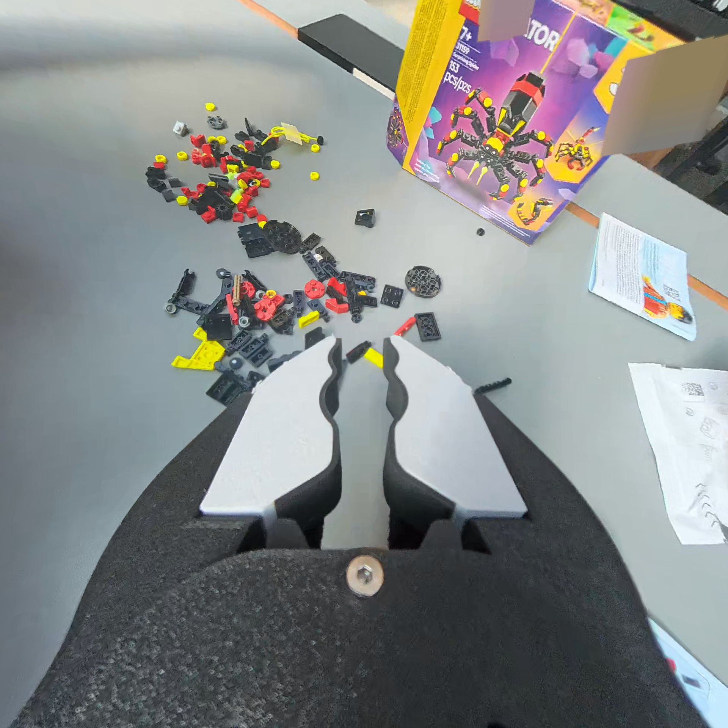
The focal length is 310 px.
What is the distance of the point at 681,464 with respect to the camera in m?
0.230

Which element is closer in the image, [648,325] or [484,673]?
[484,673]

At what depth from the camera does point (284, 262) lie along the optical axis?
250 millimetres

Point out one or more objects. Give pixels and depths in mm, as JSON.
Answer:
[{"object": "box", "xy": [512, 129], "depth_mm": 246}]

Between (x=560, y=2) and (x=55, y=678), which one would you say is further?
(x=560, y=2)

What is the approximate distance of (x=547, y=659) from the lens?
0.041 m

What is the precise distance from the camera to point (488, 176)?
281mm

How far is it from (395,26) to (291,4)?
14.9 cm

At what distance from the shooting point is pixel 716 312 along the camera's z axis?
314 mm

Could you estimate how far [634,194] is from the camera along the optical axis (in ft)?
1.237

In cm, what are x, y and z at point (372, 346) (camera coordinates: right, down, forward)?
(0.7, -1.3, 23.3)

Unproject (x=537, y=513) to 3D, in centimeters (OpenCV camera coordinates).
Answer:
(3.6, 3.1, 6.3)

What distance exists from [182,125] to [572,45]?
314mm

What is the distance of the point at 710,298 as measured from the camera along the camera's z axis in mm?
323

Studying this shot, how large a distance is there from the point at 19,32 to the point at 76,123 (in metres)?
0.150

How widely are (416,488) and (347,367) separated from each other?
6.27 inches

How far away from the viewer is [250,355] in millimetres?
208

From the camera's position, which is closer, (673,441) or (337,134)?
(673,441)
